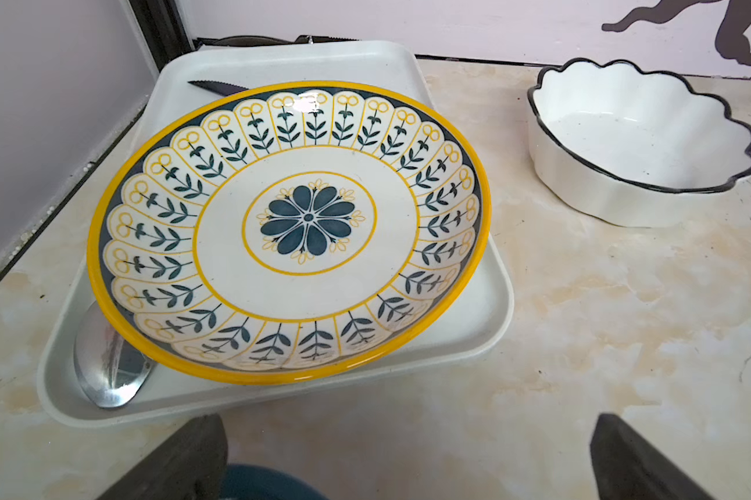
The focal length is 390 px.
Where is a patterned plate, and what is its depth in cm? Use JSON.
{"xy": [288, 229], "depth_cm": 22.5}
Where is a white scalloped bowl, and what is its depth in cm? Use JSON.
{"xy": [639, 156], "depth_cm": 28.7}
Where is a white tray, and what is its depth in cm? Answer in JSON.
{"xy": [393, 68], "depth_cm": 36.7}
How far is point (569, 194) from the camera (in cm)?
24.6
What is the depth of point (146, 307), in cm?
17.1
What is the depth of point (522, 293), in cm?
21.3
